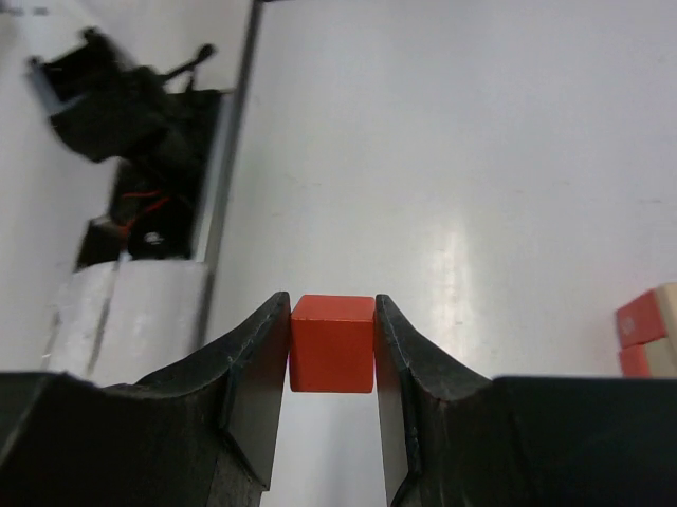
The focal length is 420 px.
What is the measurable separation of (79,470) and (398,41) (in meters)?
0.493

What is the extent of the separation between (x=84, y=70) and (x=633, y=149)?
44.8 cm

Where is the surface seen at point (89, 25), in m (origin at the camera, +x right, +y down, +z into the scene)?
(-0.193, -0.168, 0.307)

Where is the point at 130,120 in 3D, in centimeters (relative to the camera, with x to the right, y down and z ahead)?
(-16.6, -9.9, 31.5)

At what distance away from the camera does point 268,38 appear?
493mm

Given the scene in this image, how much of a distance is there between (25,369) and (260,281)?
238 mm

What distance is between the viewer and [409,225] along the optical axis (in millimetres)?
368

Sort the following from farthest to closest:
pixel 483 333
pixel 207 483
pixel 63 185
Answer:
1. pixel 63 185
2. pixel 483 333
3. pixel 207 483

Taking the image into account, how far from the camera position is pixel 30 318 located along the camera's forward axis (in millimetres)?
404

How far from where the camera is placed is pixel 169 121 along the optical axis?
0.348 m

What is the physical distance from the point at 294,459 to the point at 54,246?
13.24 inches

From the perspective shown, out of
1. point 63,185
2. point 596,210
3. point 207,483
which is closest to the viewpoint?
point 207,483

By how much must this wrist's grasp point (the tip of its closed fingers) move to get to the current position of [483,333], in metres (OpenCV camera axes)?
(0.112, 0.045, 0.173)

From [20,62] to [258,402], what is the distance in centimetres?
69.0

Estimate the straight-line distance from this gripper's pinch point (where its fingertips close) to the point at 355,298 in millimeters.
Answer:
11

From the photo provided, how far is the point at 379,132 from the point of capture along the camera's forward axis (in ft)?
1.355

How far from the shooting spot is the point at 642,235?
330mm

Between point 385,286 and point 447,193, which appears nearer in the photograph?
point 385,286

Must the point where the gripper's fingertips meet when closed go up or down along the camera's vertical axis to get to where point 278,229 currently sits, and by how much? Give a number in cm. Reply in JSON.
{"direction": "up", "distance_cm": 3.9}

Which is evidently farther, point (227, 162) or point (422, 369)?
point (227, 162)

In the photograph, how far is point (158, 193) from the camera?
1.367 ft

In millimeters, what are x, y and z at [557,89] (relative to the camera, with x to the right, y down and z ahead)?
(202, -156, 396)

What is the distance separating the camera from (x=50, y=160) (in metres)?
0.480

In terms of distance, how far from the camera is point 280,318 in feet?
0.407

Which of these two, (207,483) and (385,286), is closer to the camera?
(207,483)

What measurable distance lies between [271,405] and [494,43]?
1.468ft

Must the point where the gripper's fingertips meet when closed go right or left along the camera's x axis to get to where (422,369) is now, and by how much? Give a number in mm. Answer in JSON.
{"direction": "right", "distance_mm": 20}
